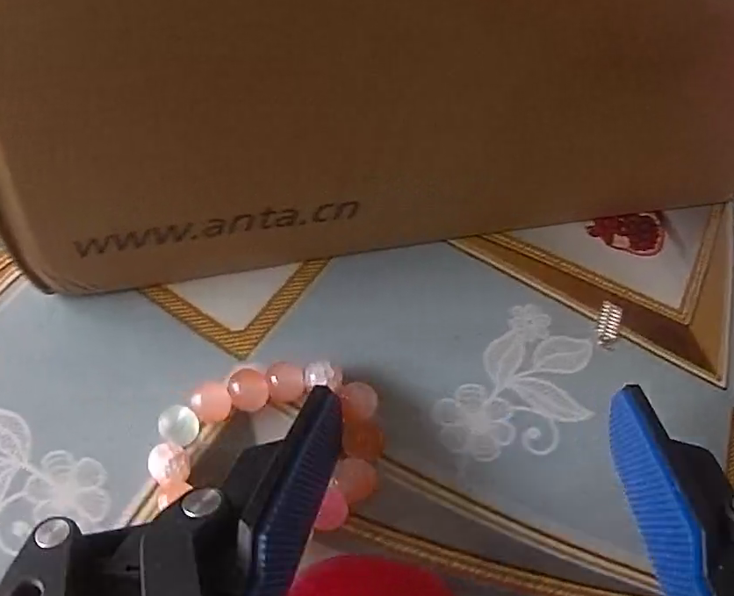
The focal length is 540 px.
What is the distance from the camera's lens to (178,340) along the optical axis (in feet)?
0.446

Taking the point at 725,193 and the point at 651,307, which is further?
the point at 725,193

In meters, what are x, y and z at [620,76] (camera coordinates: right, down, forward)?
(0.067, -0.061, 0.126)

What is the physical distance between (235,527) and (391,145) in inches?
3.59

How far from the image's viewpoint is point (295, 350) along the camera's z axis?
14.0 cm

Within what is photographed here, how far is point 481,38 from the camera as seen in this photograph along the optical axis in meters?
0.105

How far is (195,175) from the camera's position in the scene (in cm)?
11.5

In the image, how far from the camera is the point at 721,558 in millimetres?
60

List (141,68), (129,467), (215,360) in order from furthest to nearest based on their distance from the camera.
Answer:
(215,360) > (129,467) > (141,68)

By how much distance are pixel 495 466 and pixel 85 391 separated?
10.5cm

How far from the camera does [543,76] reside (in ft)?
0.393

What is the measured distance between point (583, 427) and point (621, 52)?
0.339 ft

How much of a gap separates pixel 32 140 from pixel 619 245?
0.189m

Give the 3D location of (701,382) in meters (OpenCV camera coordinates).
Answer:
(0.110, 0.030, 0.154)

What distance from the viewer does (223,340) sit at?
138 millimetres

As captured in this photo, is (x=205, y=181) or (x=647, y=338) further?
(x=647, y=338)

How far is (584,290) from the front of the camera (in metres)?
0.169

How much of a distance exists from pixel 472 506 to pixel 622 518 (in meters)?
0.042

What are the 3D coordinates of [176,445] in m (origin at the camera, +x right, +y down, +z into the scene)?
(-0.046, 0.035, 0.120)

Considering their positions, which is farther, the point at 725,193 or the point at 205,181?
the point at 725,193

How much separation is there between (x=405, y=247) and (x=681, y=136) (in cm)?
10.5

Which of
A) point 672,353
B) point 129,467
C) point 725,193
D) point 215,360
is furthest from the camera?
point 725,193

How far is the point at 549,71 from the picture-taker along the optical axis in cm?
11.9
